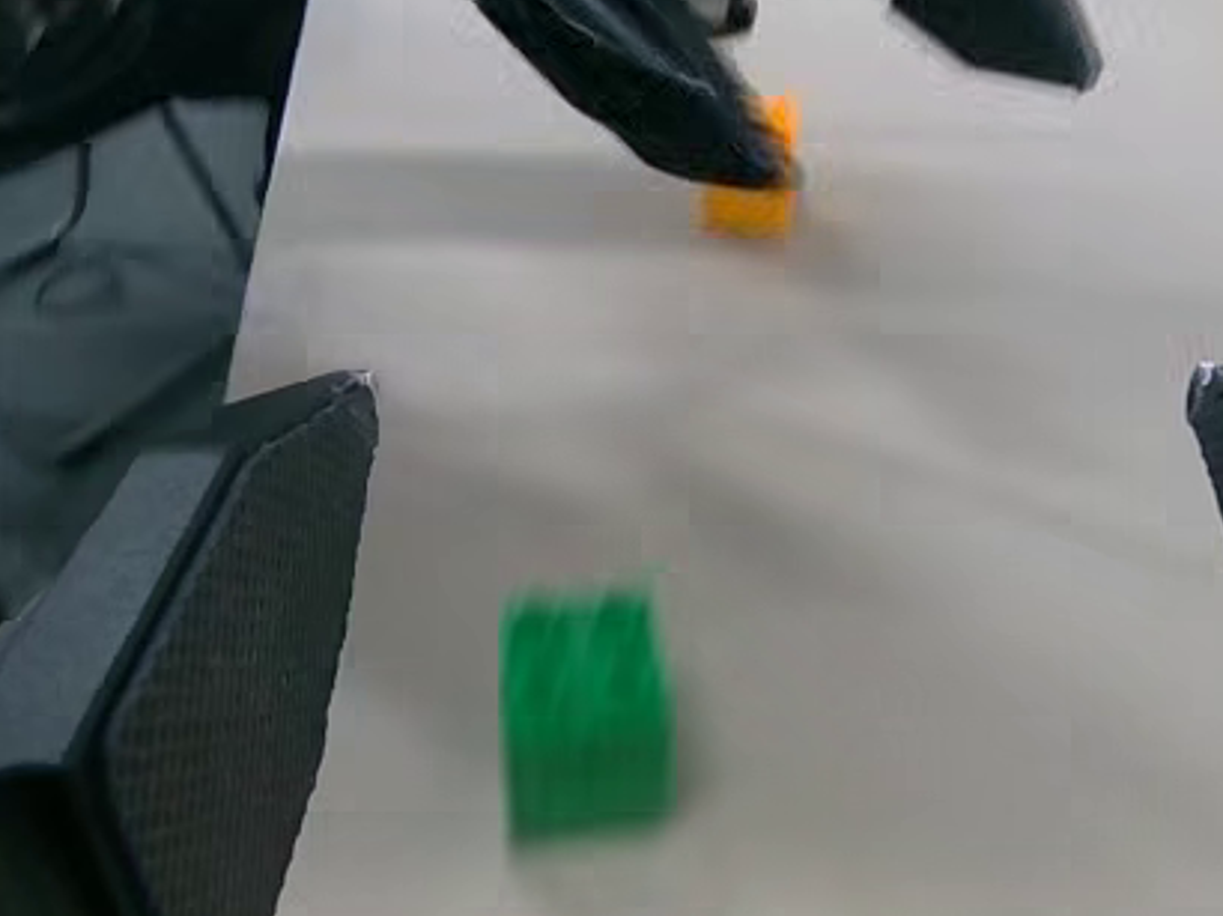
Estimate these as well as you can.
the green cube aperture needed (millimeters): 30
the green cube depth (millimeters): 212
